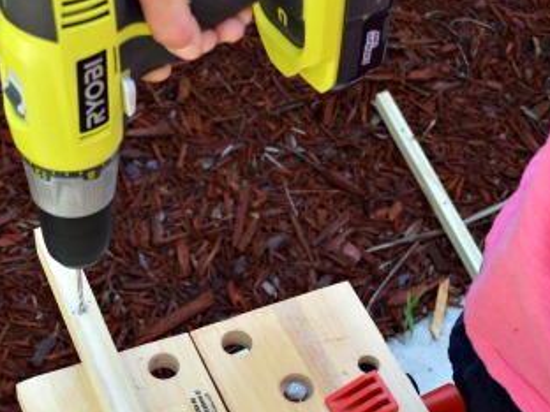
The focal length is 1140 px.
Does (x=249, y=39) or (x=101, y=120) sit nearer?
(x=101, y=120)

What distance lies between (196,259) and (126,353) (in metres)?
0.97

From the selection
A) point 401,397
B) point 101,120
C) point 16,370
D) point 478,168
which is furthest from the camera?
point 478,168

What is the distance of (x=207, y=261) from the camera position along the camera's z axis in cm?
295

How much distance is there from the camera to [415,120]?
3308 millimetres

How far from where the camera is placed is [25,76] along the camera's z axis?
58.0 inches

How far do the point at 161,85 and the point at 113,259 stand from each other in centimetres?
59

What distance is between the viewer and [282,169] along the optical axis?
3144 millimetres

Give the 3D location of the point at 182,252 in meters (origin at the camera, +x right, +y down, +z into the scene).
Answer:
(-0.24, 0.12, 2.95)

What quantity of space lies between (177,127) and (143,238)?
382 mm

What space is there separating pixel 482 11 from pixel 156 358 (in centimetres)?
200

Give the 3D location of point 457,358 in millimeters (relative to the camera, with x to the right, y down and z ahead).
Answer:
(302, 253, 1890)

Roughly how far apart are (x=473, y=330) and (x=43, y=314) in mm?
1399

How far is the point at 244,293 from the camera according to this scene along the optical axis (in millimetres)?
2916

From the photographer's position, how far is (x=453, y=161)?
10.6 ft

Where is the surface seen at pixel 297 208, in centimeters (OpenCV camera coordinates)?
(6, 1, 308)

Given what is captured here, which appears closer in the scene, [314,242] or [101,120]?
[101,120]

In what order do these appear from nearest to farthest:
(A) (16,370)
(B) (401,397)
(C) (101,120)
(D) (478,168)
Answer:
1. (C) (101,120)
2. (B) (401,397)
3. (A) (16,370)
4. (D) (478,168)

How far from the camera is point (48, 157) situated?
1.56 meters

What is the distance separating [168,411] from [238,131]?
4.66 ft

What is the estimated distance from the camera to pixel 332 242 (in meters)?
3.04

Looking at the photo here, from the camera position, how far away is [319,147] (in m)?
3.21
